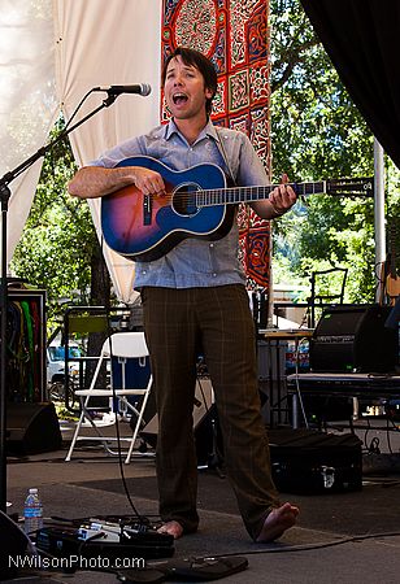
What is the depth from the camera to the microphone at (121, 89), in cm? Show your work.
Opposite edges: (91, 90), (151, 90)
True size across the line of sight ~ 21.1 cm
Apparent size = 151 - 91 = 60 px
Focal length ~ 1050 px
Depth = focal length * true size / apparent size = 1050 * 21.1 / 60 = 369.2 cm
